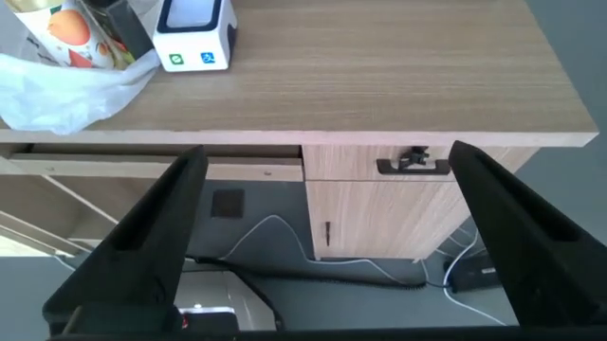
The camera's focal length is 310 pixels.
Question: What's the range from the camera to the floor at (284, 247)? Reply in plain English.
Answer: The floor at (284, 247) has a depth from the camera of 931 millimeters.

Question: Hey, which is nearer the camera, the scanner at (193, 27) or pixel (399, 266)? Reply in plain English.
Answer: Weighing the scanner at (193, 27) against pixel (399, 266) for camera distance, the nearer is the scanner at (193, 27).

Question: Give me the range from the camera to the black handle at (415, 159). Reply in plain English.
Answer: The camera's distance to the black handle at (415, 159) comes out to 402 millimeters.

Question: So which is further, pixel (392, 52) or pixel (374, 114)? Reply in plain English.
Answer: Out of pixel (392, 52) and pixel (374, 114), the one further from the camera is pixel (392, 52).

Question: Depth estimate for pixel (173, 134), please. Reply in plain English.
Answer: Measured from the camera, pixel (173, 134) is 377 millimeters away.

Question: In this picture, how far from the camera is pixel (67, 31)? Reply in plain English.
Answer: The estimated depth of pixel (67, 31) from the camera is 383 millimeters.

